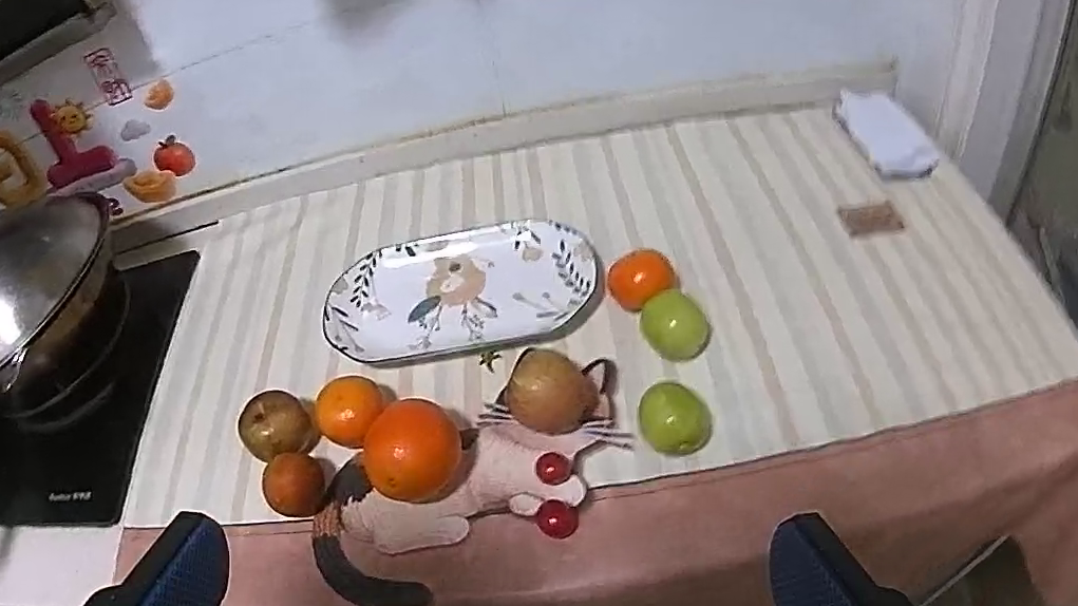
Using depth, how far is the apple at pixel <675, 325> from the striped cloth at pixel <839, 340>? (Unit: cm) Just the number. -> 16.4
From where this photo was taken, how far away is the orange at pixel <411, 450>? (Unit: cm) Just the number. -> 49.2
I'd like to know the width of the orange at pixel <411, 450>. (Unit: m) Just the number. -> 0.077
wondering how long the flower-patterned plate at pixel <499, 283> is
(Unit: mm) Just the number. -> 284
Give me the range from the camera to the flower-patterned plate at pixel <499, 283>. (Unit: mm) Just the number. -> 661
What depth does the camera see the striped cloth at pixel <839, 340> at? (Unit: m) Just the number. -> 0.543
